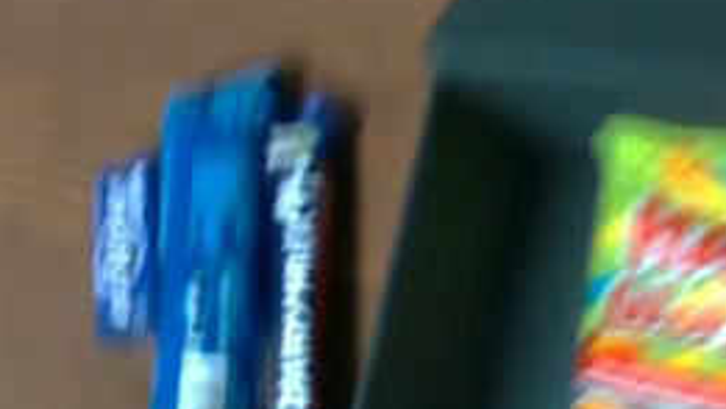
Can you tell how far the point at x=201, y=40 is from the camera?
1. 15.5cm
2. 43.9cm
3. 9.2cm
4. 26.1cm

2

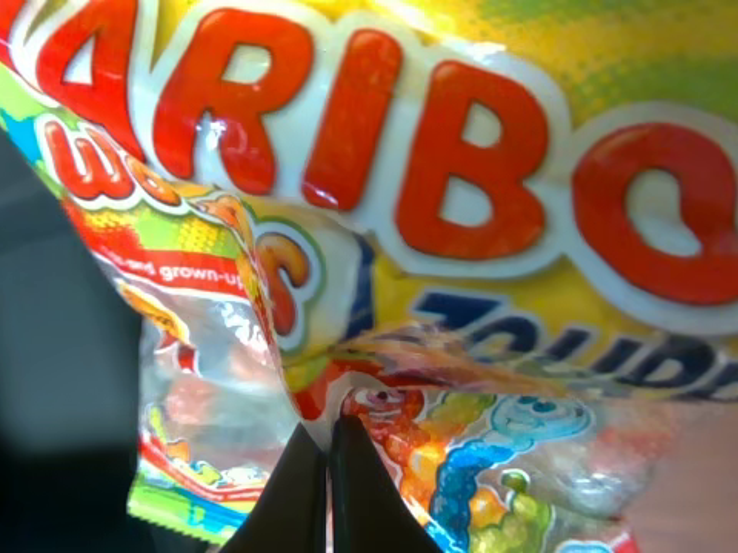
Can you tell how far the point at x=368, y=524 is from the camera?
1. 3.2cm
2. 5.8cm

2

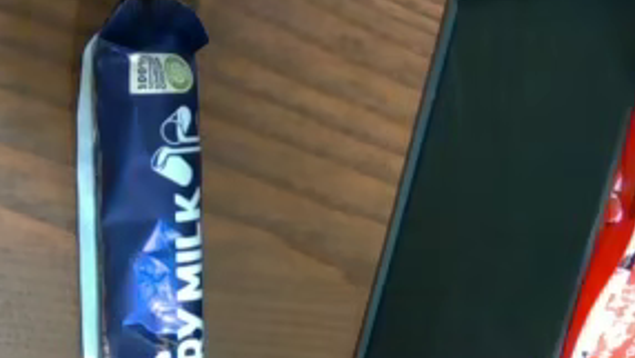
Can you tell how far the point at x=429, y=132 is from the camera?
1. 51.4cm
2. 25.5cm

2

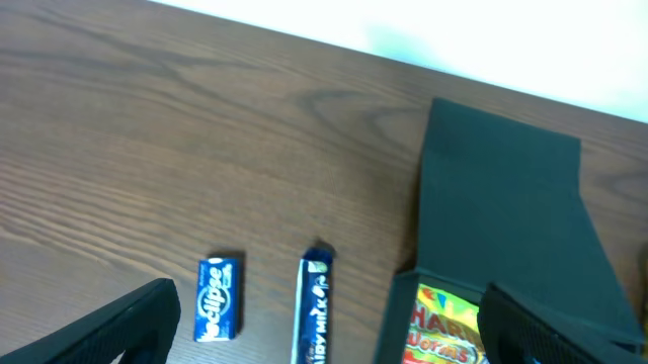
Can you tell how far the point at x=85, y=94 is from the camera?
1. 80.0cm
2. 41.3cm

2

